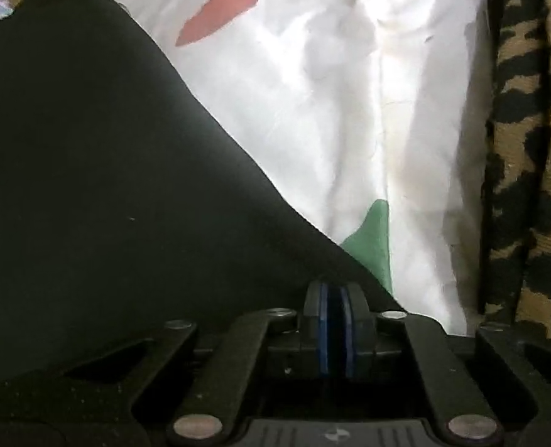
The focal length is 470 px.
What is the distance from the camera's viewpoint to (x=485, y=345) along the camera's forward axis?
0.08 metres

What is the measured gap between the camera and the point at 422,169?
0.19 metres

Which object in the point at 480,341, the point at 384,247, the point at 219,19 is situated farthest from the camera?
the point at 219,19

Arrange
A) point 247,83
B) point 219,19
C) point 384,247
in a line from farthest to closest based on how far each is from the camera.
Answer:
1. point 219,19
2. point 247,83
3. point 384,247

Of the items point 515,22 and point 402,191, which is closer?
point 515,22

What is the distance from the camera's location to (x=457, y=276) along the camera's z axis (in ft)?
0.53

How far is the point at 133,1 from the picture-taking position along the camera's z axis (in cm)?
39.8

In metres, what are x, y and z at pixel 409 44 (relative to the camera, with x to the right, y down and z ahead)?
(0.069, -0.093, 0.224)

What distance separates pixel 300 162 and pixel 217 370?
0.511 feet

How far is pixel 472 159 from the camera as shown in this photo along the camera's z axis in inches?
7.31

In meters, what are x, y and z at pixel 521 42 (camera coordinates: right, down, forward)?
(0.077, -0.057, 0.125)

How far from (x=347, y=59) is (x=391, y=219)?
0.334 ft

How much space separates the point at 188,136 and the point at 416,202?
11.8 centimetres

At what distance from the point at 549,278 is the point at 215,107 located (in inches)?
8.11

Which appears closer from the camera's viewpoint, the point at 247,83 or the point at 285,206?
the point at 285,206

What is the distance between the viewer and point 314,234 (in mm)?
175

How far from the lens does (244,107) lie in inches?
10.11

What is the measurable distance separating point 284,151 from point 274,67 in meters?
0.07

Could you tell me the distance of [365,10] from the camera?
0.784 ft

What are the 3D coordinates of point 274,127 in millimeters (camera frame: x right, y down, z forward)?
(-1, -50, 239)

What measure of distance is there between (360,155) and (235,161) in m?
0.06

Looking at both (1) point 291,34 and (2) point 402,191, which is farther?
(1) point 291,34

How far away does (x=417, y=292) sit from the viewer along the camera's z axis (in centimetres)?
16.3
